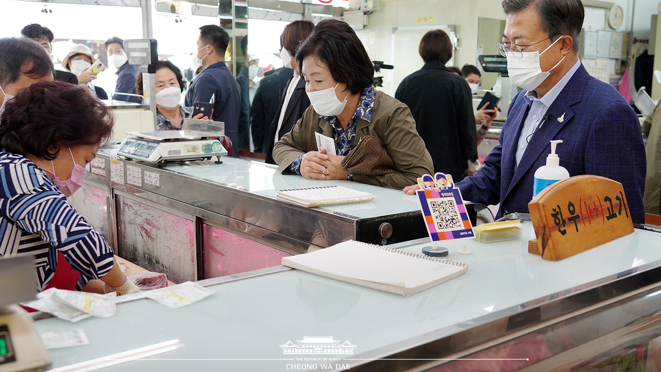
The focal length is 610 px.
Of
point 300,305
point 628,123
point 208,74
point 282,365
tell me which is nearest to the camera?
point 282,365

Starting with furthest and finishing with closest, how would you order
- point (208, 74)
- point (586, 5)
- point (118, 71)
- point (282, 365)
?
point (118, 71), point (208, 74), point (586, 5), point (282, 365)

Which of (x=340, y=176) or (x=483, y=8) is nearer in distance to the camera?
(x=340, y=176)

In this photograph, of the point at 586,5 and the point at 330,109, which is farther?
the point at 586,5

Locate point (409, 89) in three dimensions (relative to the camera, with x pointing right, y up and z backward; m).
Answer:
(0.55, 0.68, -4.25)

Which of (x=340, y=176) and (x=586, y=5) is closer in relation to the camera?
(x=340, y=176)

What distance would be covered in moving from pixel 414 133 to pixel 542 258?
104 cm

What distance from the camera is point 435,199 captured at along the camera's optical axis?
1.56 metres

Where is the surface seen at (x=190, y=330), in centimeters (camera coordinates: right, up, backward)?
(-23, -23, -99)

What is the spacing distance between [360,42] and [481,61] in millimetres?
2164

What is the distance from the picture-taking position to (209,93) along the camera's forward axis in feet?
15.2

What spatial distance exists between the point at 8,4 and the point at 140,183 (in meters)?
4.89

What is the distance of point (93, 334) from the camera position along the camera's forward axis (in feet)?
3.10

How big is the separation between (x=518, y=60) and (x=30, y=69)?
180 centimetres

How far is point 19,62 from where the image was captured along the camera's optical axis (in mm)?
2281

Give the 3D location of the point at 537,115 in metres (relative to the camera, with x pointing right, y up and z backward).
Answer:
(0.71, 0.24, -2.10)

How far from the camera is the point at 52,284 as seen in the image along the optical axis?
5.91ft

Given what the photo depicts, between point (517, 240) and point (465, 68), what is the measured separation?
10.1 ft

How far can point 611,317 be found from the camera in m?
1.25

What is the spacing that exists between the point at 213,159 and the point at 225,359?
2.07 meters

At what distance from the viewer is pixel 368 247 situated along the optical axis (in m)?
1.48

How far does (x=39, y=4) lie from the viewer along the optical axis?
21.7 feet

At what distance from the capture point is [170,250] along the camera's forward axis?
2692 mm
